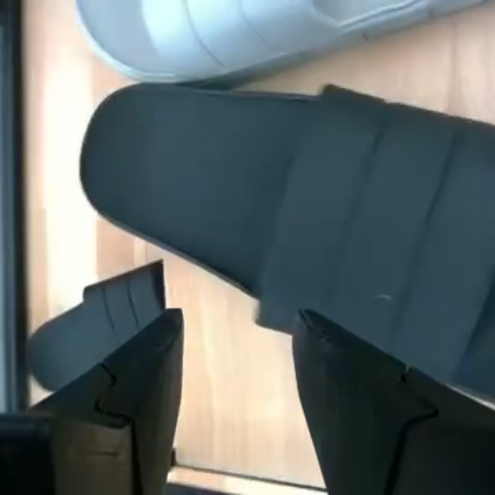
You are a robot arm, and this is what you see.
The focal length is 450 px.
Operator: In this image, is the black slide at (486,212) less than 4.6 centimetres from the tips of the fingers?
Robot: No
